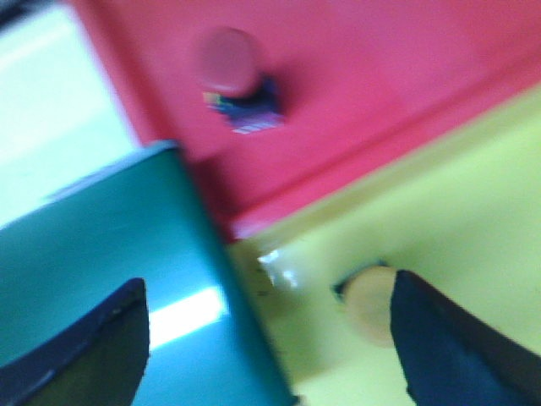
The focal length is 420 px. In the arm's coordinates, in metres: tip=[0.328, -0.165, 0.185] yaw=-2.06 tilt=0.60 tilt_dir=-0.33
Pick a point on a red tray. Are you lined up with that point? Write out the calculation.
Red tray: pixel (376, 76)
Spot straight below the gripper: (303, 297)
Gap right in the picture ≈ 0.057 m
Gap up in the picture ≈ 0.149 m
Picture right, in the arm's axes = (cos(yaw), sin(yaw)) = (cos(-2.06), sin(-2.06)) = (-0.470, -0.883)
Picture up, in the arm's axes = (-sin(yaw), cos(yaw)) = (0.883, -0.470)
Move = gap right × picture right + gap up × picture up = 0.057 × (-0.470, -0.883) + 0.149 × (0.883, -0.470) = (0.105, -0.120) m
Goal = tip + move = (0.328, -0.165) + (0.105, -0.120) = (0.433, -0.285) m
Distance to move = √(0.105² + (-0.120)²) = 0.159 m
Lined up (within 0.02 m)? 0.159 ≥ 0.02, so no
